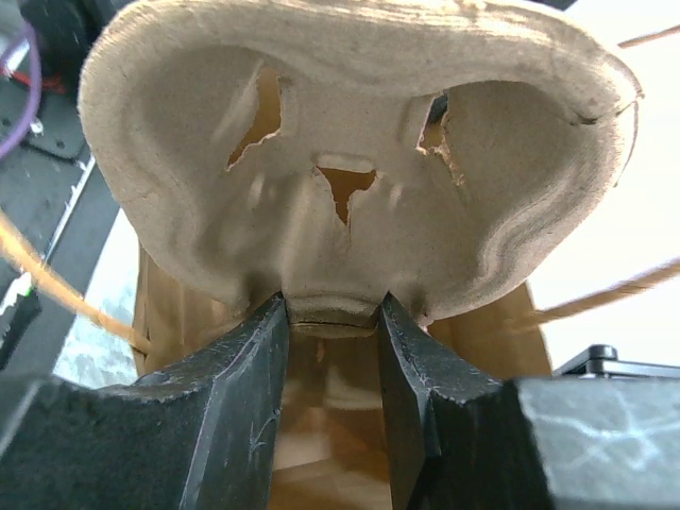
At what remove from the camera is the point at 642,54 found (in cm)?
61.6

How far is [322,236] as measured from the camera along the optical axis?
131 millimetres

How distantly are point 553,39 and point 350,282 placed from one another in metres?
0.09

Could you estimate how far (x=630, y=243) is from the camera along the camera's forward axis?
69.6cm

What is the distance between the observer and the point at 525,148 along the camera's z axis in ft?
0.29

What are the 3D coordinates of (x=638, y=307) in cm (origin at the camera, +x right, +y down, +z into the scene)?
(45.9, 8.7, 65.4)

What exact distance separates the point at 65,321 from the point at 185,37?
36.4 centimetres

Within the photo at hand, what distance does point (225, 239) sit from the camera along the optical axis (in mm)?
126

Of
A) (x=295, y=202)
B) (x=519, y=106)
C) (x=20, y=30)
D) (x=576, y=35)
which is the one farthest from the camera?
(x=20, y=30)

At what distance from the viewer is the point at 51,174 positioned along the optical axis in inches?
14.37

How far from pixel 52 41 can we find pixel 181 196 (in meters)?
0.35

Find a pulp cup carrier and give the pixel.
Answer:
(361, 159)

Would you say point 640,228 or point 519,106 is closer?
point 519,106

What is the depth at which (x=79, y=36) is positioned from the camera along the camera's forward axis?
1.037ft

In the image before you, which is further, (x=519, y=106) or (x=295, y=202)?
(x=295, y=202)

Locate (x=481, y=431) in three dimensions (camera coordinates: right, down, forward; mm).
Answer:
(13, 18, 42)

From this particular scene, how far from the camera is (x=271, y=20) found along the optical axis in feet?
0.21
